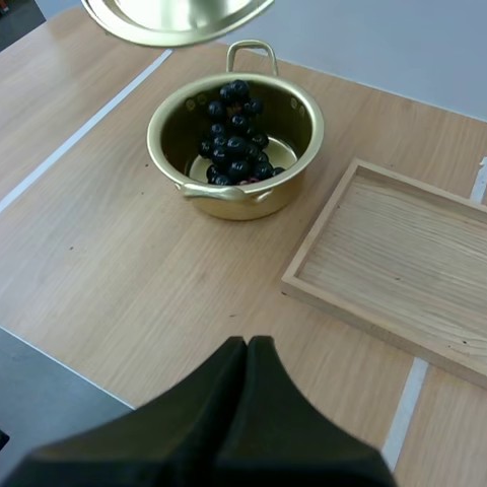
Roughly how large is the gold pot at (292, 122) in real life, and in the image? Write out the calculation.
True size ≈ 15.9 cm
Opposite edges: (194, 82), (291, 200)
Apparent size = √((291 − 194)² + (200 − 82)²) = 153 px
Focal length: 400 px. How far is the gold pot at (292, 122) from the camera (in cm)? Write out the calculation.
Distance = focal length × true size / apparent size = 400 × 15.9 / 153 = 41.6 cm
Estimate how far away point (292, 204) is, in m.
0.411
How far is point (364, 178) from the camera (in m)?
0.414
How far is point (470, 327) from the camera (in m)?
0.331
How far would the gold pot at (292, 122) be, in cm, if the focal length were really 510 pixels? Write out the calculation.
Distance = focal length × true size / apparent size = 510 × 15.9 / 153 = 53.0 cm
